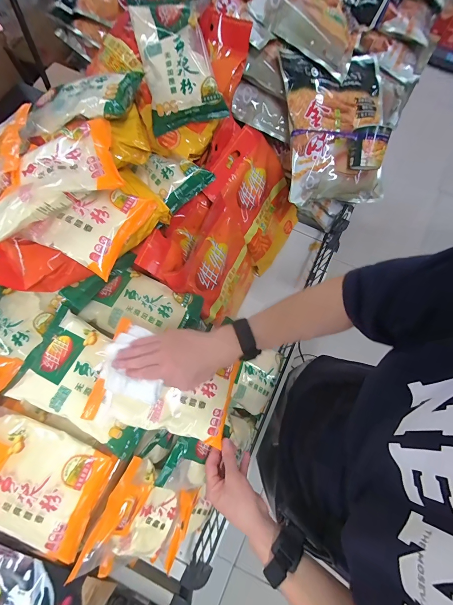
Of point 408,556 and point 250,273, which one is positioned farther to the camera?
point 250,273

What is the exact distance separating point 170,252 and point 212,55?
472mm

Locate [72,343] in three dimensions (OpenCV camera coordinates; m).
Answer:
(-0.259, 0.069, 0.463)

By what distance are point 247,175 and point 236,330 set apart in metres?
0.480

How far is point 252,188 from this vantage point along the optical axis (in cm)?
72.9

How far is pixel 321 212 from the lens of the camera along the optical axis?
840 millimetres

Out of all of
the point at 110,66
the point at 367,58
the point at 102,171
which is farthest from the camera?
the point at 367,58

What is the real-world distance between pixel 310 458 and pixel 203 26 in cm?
86.8

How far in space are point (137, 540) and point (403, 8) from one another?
1.415 meters

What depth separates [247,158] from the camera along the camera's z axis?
2.334 feet

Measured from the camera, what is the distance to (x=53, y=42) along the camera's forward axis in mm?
800

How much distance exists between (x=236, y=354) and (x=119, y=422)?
0.228 metres

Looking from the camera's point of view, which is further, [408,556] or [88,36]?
[88,36]

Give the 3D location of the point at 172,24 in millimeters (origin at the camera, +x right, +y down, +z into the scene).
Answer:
(-102, -524, 520)

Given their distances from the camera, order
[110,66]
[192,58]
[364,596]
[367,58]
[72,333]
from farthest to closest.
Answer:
[367,58] > [110,66] > [192,58] > [72,333] > [364,596]

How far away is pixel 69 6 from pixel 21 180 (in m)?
0.641

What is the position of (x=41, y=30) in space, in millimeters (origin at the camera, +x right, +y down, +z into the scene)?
(-534, -784, 795)

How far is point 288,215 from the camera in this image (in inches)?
33.94

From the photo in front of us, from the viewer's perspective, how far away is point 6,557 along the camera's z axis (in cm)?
42.4

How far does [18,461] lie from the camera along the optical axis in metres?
0.419

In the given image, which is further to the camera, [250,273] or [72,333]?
[250,273]

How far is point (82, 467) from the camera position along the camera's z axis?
16.72 inches

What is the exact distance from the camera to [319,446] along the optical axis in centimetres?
45.6
